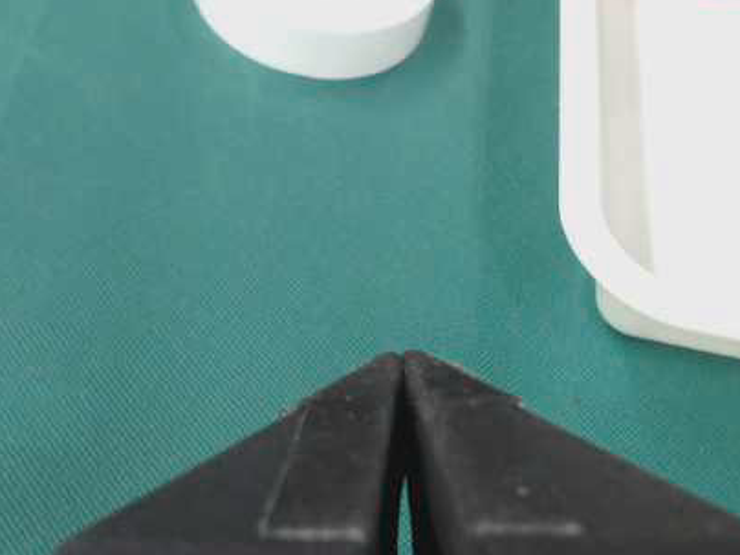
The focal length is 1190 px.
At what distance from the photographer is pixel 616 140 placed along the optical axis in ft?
0.919

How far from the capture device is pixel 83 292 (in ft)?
0.774

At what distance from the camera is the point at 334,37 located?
0.275m

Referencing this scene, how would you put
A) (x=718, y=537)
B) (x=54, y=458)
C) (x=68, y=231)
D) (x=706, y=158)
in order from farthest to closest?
1. (x=706, y=158)
2. (x=68, y=231)
3. (x=54, y=458)
4. (x=718, y=537)

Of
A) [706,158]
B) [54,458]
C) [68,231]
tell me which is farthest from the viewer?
[706,158]

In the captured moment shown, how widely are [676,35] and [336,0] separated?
91 mm

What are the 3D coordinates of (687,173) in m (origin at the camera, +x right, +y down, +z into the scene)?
(0.073, -0.024, 0.276)

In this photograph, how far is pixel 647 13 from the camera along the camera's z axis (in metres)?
0.313

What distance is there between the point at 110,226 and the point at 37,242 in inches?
0.60

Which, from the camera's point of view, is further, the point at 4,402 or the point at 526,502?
the point at 4,402

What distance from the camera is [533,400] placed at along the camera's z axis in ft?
0.755

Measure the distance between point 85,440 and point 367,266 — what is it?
69 mm

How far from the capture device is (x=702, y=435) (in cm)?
22.8

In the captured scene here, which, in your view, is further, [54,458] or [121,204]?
[121,204]

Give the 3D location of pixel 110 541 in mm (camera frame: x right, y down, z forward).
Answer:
(-18, 18, 82)

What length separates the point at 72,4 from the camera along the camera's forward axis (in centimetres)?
29.1

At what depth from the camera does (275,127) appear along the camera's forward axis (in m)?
0.271

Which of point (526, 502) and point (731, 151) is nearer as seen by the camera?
point (526, 502)

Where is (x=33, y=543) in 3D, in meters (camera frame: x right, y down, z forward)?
(-0.057, 0.045, 0.200)

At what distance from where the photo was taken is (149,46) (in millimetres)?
284

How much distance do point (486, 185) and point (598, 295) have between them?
39 millimetres

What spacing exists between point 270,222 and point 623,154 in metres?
0.085

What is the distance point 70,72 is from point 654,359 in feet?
0.477
